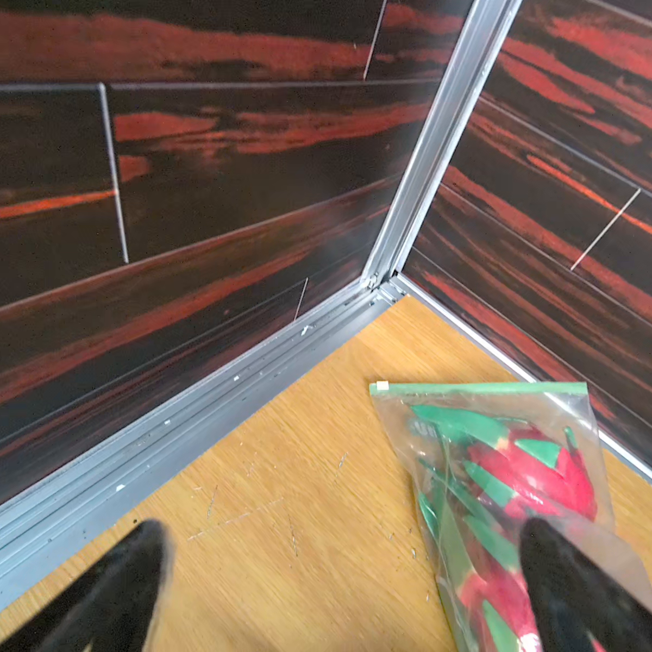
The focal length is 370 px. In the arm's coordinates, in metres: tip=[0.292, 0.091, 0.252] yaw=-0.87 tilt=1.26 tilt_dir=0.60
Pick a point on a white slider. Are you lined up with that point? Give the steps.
White slider: pixel (381, 385)
Spot straight below the gripper: (231, 651)
Gap right in the image ~ 0.130 m
Gap up in the image ~ 0.230 m
Image right, in the arm's axes = (cos(yaw), sin(yaw)) = (cos(-0.87), sin(-0.87)) = (0.645, -0.764)
Image up, in the arm's axes = (-sin(yaw), cos(yaw)) = (0.764, 0.645)
Move = gap right * image right + gap up * image up = 0.130 * (0.645, -0.764) + 0.230 * (0.764, 0.645) = (0.260, 0.049) m
Target = tip + move = (0.292, 0.091) + (0.260, 0.049) = (0.552, 0.140) m
Length of the move = sqrt(0.260**2 + 0.049**2) = 0.265 m
Lined up (within 0.02 m)? 0.265 >= 0.02, so no
